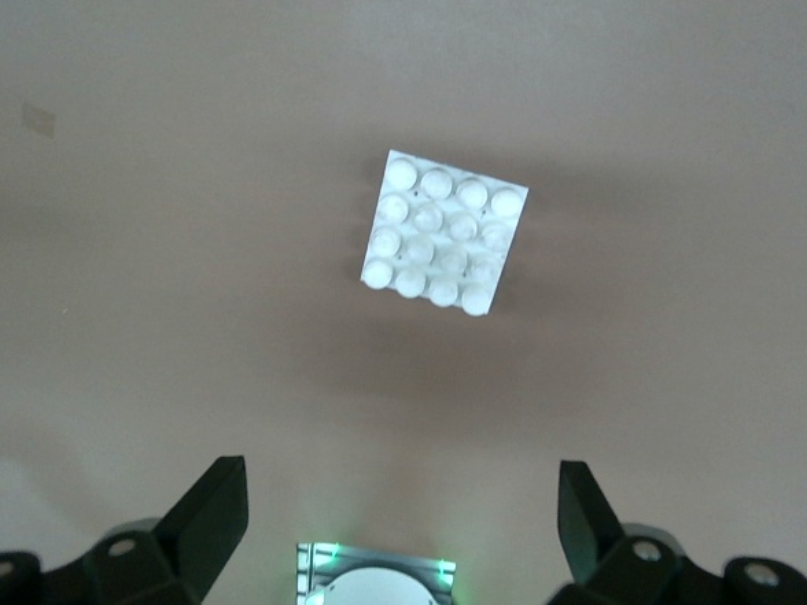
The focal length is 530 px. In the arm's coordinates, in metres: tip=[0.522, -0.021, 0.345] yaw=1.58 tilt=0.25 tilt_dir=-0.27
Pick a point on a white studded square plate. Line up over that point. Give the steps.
White studded square plate: pixel (446, 220)
Where the gripper would land: (452, 215)
Offset right in the image ≈ -0.004 m
Offset up in the image ≈ -0.004 m
Image right, in the arm's axes = (cos(yaw), sin(yaw)) = (cos(1.58), sin(1.58)) = (-0.009, 1.000)
Image up, in the arm's axes = (-sin(yaw), cos(yaw)) = (-1.000, -0.009)
Move = offset right × image right + offset up × image up = -0.004 × (-0.009, 1.000) + (-0.004) × (-1.000, -0.009) = (0.004, -0.004) m
New position = tip + move = (0.522, -0.021) + (0.004, -0.004) = (0.526, -0.025) m
Distance to move = √(0.004² + (-0.004)²) = 0.006 m
Lined up to begin with (within 0.02 m)? 0.006 < 0.02, so yes
